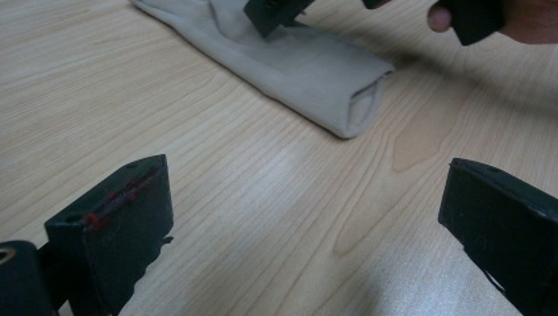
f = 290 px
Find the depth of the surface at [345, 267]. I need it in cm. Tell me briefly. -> It's about 11.5 centimetres away.
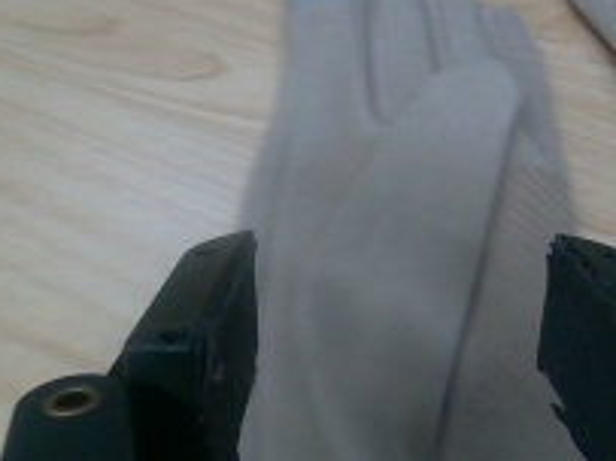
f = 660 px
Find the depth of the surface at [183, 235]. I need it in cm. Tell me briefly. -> It's about 17.6 centimetres away.
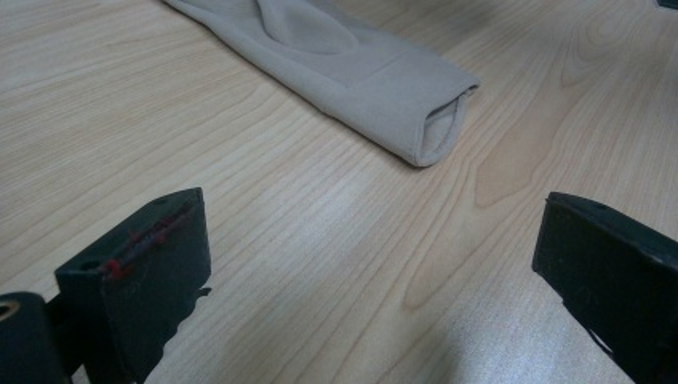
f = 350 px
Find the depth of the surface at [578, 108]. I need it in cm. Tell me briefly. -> It's about 20.4 centimetres away.
